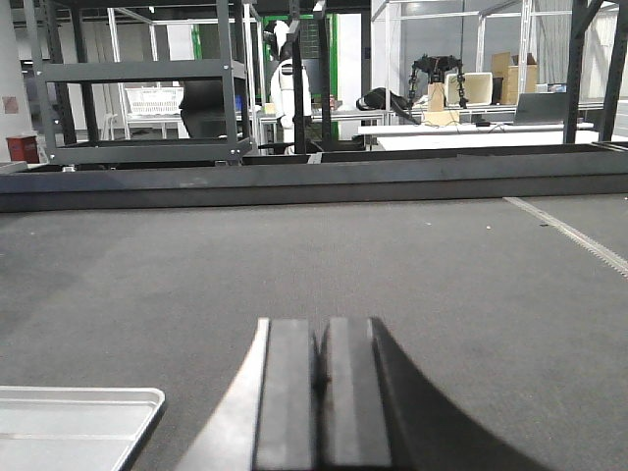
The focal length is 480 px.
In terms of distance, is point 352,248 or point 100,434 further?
point 352,248

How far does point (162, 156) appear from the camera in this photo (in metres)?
1.72

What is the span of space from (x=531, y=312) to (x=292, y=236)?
403mm

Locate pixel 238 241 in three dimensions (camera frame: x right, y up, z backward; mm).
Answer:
(-122, -37, -796)

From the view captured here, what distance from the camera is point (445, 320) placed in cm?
51.0

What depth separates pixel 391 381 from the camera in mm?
86

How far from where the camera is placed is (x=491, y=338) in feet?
1.54

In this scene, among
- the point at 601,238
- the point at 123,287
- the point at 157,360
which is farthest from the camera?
the point at 601,238

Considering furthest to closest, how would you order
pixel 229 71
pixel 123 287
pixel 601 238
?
pixel 229 71
pixel 601 238
pixel 123 287

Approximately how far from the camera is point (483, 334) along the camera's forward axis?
1.575ft

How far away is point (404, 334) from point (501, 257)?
26.6 cm

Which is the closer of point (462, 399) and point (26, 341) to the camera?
point (462, 399)

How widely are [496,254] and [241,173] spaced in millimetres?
549

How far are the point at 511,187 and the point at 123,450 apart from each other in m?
0.90

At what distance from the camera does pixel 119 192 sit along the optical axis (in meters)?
1.04

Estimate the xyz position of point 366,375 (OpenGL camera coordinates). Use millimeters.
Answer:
(10, -29, -90)

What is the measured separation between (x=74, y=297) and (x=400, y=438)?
0.61 m

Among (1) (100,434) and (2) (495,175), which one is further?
(2) (495,175)

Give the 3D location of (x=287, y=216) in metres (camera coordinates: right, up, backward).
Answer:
(-0.049, 0.006, -0.939)

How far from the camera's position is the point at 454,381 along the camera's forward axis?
1.333ft

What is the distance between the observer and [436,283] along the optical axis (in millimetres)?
604

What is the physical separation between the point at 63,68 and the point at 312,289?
140.0 cm

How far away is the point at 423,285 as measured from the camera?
599 millimetres
